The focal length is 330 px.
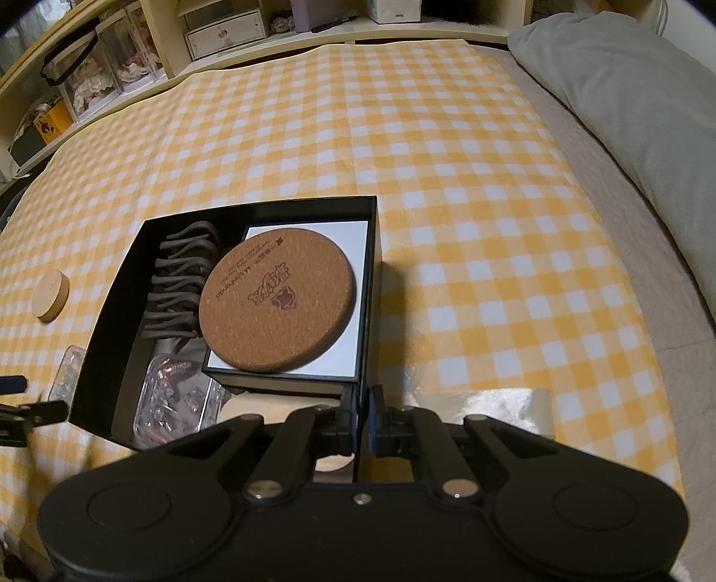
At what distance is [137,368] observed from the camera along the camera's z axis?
0.724 feet

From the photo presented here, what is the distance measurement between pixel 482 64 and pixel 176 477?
59.0cm

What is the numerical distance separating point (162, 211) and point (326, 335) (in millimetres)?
291

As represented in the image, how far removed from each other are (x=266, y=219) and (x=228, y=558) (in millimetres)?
223

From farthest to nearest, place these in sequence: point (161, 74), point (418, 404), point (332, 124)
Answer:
point (161, 74), point (332, 124), point (418, 404)

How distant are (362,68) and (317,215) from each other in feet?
1.154

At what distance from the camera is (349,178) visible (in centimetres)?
30.5

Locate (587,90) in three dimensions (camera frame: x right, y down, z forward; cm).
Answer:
(29.6, -29.4, 29.5)

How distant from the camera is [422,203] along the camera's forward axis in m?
0.284

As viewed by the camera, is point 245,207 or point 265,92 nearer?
point 245,207

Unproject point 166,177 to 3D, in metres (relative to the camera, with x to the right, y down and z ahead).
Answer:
(-0.254, -0.170, 0.346)

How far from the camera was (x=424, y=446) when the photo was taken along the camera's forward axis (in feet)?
0.234

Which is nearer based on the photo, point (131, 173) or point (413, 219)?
point (413, 219)

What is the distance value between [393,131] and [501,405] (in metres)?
0.299

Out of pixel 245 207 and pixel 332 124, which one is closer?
pixel 245 207

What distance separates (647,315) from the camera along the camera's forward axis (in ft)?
0.714

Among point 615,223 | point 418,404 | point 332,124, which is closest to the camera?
point 418,404

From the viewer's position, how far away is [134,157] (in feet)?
1.238

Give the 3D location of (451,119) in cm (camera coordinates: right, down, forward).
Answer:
(10.2, -22.6, 33.9)

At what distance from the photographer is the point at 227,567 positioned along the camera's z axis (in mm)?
33

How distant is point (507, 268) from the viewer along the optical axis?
9.78 inches

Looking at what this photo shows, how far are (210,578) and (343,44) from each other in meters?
0.654

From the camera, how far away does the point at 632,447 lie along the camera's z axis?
0.168 m
